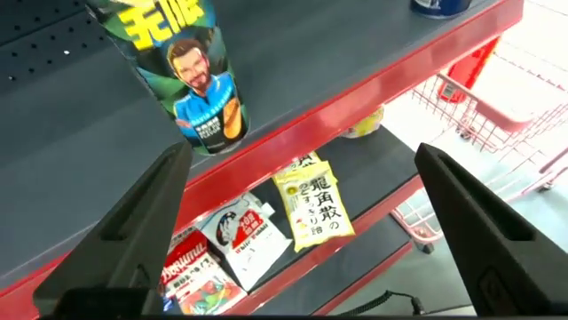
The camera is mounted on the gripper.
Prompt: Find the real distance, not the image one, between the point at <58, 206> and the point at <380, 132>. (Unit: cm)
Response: 68.2cm

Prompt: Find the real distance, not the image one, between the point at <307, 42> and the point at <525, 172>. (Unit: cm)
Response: 123.6cm

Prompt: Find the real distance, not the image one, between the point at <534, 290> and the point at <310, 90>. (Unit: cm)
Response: 25.1cm

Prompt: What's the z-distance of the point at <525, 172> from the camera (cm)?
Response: 114.2cm

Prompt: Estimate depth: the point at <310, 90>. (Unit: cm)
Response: 29.3cm

